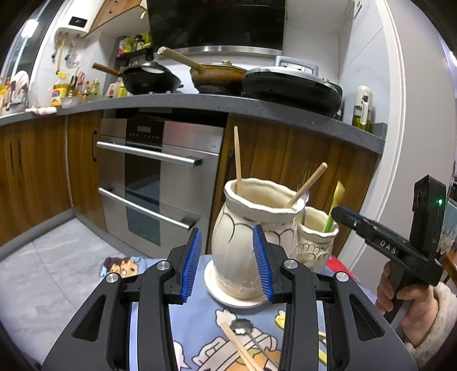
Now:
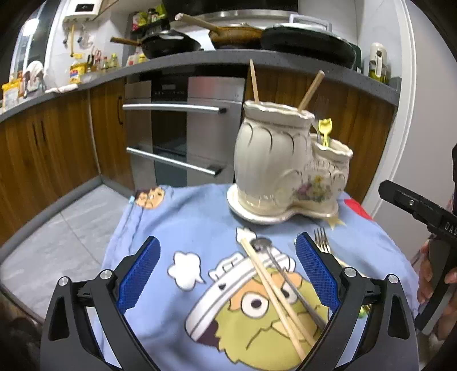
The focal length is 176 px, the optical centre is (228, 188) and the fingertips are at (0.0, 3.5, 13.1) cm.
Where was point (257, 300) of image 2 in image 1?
out of view
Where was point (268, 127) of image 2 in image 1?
[252, 225]
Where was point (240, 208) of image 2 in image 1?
[219, 292]
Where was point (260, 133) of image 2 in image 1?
[243, 230]
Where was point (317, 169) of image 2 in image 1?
[301, 254]
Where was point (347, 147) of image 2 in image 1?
[332, 221]
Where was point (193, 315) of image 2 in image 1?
out of view
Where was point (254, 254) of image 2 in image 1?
[236, 339]
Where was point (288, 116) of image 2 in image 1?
[276, 214]
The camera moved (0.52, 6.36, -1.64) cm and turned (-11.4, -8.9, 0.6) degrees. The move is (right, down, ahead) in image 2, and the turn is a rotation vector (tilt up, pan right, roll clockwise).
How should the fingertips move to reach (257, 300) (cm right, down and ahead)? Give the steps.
In image 1: out of view, so can't triangulate
Depth by eye ~ 14.5 cm
Right of the camera ~ 2.8 cm
Down from the camera ~ 10.9 cm
From the fingertips = (right, down, depth) - fingertips = (2.8, 10.9, 14.5) - (0.0, 3.5, 13.1) = (2.8, 7.4, 1.4) cm
Between the fingers? no
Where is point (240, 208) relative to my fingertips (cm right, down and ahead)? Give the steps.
In image 1: (219, 292)
Lens distortion: too large to triangulate
Depth by eye ~ 23.0 cm
Right of the camera = (x - centre x) * depth / focal length = (240 - 228) * 23.0 / 176 = 1.6 cm
Down from the camera = (y - centre y) * depth / focal length = (208 - 188) * 23.0 / 176 = 2.6 cm
From the fingertips = (right, down, depth) - fingertips = (1.6, 2.6, 23.0) - (0.0, 3.5, 13.1) = (1.6, -0.9, 9.9) cm
Between the fingers? no
